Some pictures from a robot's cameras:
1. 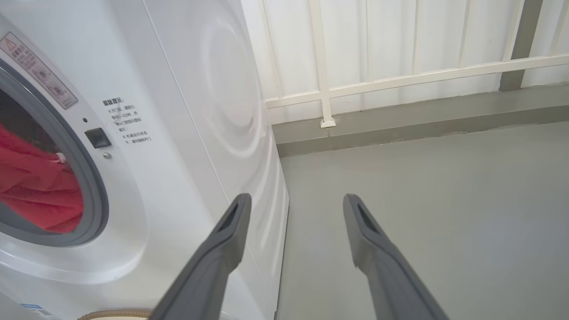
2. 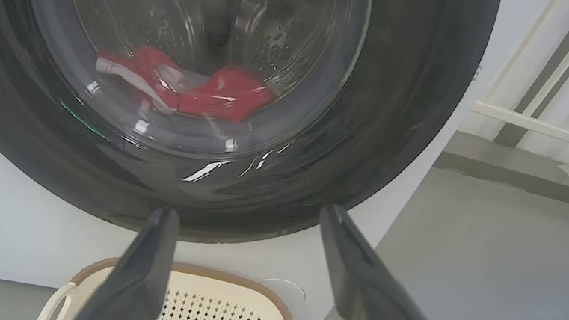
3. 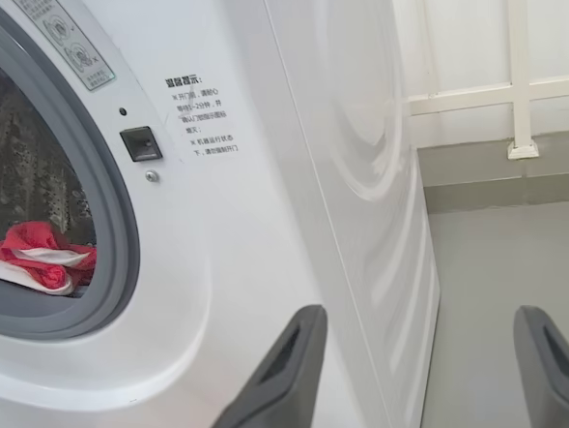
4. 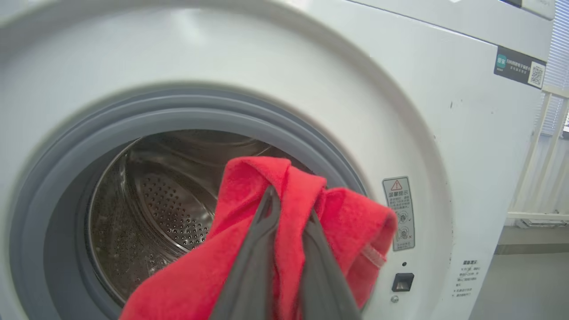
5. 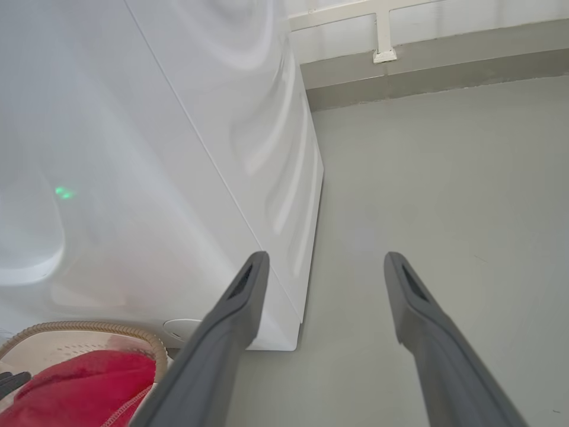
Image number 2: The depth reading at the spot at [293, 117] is 0.41 metres.
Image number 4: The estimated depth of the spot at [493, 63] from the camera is 0.18 metres.
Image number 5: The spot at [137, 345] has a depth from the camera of 0.36 metres.
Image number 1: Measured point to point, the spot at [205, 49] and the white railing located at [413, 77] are 0.88 metres apart.
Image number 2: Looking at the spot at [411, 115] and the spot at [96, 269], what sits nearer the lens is the spot at [411, 115].
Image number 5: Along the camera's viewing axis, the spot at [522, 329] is 0.34 metres out.
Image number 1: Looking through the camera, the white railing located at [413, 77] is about 0.92 metres away.
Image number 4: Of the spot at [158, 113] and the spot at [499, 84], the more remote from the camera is the spot at [499, 84].
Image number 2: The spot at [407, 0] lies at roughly 0.31 metres from the camera.
